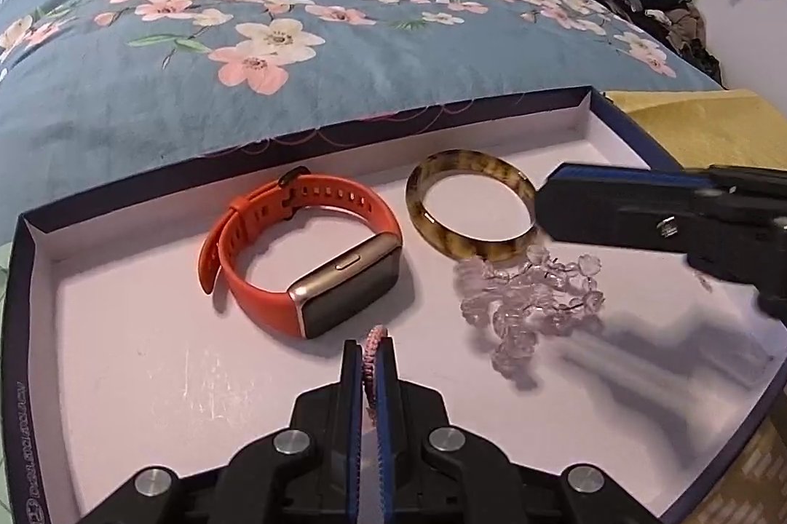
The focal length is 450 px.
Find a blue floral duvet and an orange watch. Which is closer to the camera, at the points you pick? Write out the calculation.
Blue floral duvet: at (240, 4), depth ≈ 48.8 cm
Orange watch: at (365, 273), depth ≈ 14.5 cm
Depths: 14.5 < 48.8
Closer: orange watch
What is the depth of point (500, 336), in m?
0.155
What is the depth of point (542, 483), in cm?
7.1
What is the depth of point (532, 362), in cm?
14.9
